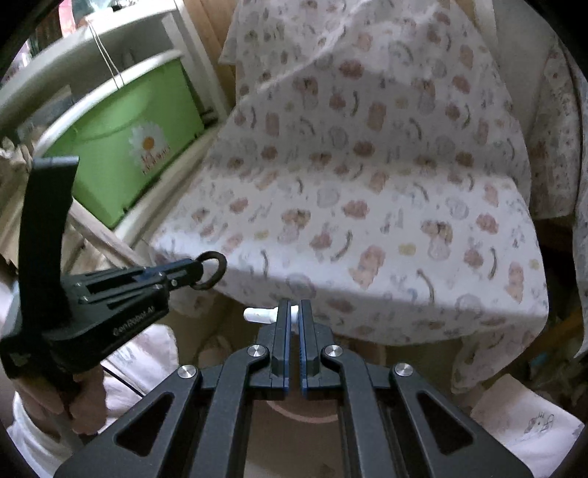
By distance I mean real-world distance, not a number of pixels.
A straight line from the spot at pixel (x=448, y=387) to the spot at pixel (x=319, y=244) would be 538 mm long.
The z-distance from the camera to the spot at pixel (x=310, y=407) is 351 mm.
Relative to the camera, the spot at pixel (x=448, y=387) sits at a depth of 393 mm.
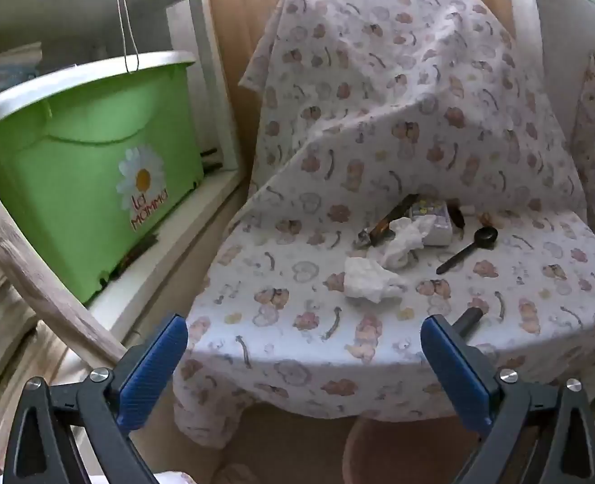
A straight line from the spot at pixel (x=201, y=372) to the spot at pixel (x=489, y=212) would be 448 mm long.
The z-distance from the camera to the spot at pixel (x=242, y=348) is 238 mm.
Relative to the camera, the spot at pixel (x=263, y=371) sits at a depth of 230 mm.
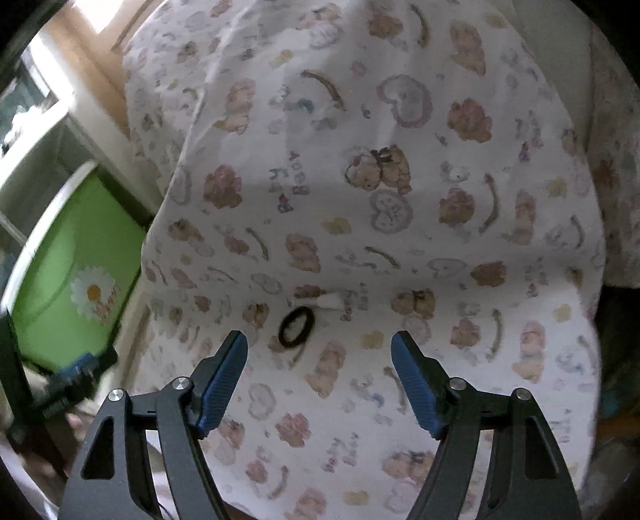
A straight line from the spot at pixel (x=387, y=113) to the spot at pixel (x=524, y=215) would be 113 mm long.
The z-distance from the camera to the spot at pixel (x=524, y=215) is 121 mm.
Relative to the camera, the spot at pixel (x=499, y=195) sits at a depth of 120 mm.
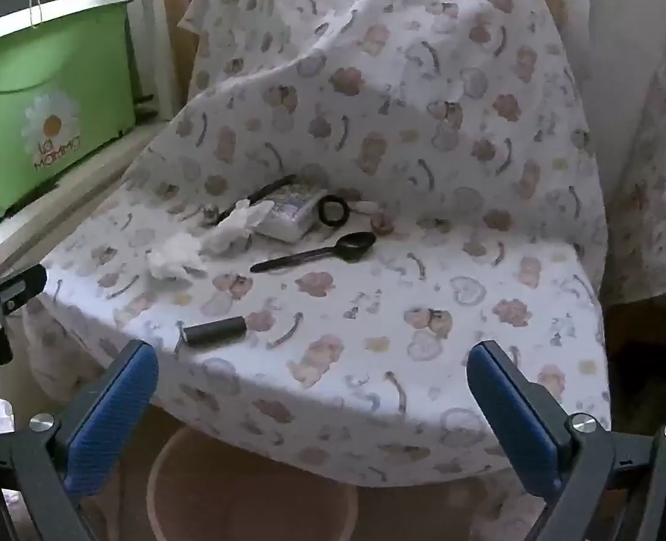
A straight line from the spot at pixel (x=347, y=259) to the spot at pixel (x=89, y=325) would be 251 mm long.
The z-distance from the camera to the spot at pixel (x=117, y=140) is 561 mm.
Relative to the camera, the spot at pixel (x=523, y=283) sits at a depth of 306 mm.
